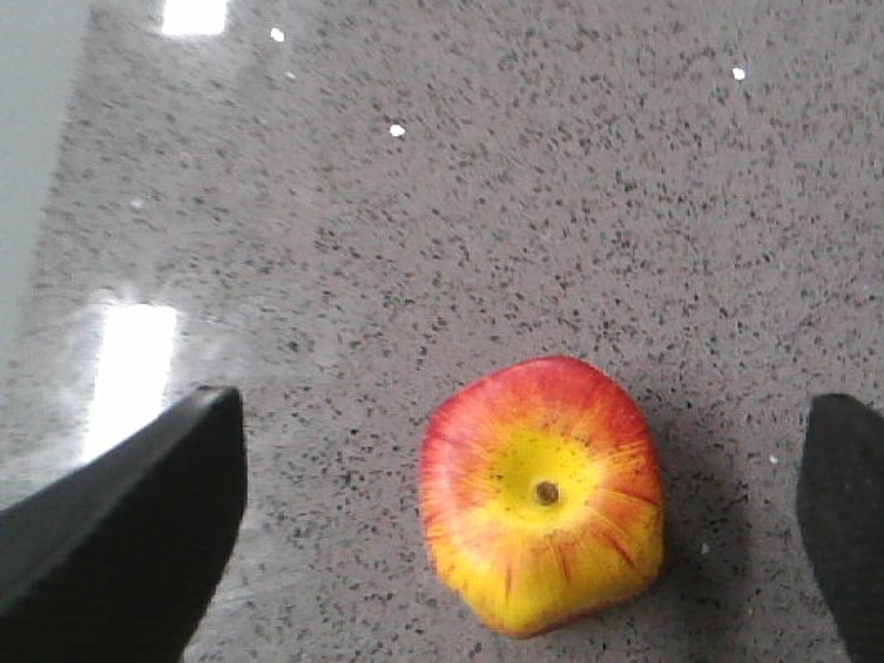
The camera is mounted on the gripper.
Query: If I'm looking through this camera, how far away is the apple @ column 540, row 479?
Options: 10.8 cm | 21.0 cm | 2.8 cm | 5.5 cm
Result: 21.0 cm
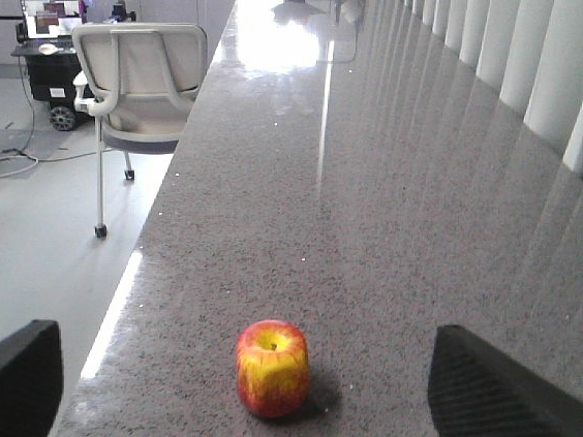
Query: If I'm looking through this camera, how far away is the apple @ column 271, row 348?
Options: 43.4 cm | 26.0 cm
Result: 43.4 cm
